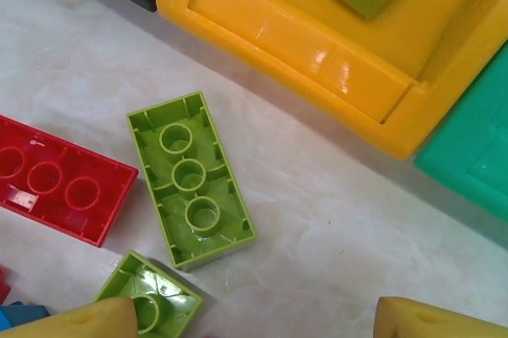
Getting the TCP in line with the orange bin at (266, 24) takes 0.4 centimeters right and 5.2 centimeters up.
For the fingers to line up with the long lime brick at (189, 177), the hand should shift 2.6 centimeters left.
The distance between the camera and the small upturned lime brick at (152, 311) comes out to 14.3 centimeters.
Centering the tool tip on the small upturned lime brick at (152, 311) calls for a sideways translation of 3.6 centimeters left.
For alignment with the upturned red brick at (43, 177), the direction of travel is left.
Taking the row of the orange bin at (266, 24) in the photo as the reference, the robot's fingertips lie below it.
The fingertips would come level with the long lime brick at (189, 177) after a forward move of 7.7 centimeters.
